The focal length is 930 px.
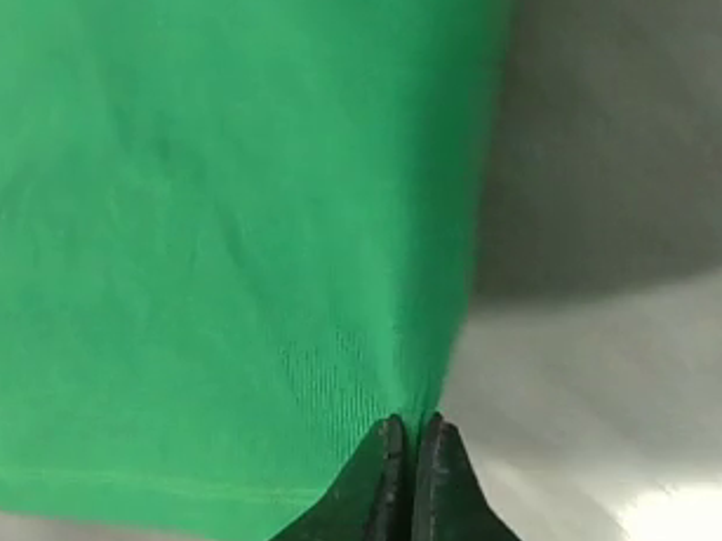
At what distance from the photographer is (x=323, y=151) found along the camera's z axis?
0.267 m

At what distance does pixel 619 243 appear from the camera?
0.226m

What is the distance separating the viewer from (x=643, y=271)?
22.3 centimetres

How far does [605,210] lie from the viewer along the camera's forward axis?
0.228 m

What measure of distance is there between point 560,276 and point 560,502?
0.065m

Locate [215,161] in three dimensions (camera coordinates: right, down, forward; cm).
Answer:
(-4.5, -3.4, 29.6)

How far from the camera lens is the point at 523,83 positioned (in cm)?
24.2

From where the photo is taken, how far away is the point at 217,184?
0.969ft

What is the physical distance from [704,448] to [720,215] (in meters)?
0.057

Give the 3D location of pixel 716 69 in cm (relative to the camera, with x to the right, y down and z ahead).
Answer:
(7.9, -4.5, 20.1)

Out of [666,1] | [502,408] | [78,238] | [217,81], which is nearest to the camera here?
[666,1]

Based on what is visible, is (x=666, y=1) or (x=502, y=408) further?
(x=502, y=408)

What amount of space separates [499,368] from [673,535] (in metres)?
0.067

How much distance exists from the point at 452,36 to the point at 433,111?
0.020 meters

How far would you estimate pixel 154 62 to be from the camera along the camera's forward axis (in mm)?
315

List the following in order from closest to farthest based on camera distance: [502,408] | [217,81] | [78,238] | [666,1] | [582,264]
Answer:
1. [666,1]
2. [582,264]
3. [502,408]
4. [217,81]
5. [78,238]

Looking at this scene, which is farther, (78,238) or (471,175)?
(78,238)

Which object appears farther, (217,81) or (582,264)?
(217,81)

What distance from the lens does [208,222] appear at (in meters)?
0.297

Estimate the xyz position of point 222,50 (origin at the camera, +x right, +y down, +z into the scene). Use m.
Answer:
(-0.042, -0.067, 0.293)

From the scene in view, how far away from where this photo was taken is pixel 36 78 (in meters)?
0.349

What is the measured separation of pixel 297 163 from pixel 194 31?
0.063 meters

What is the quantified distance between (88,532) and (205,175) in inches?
11.32
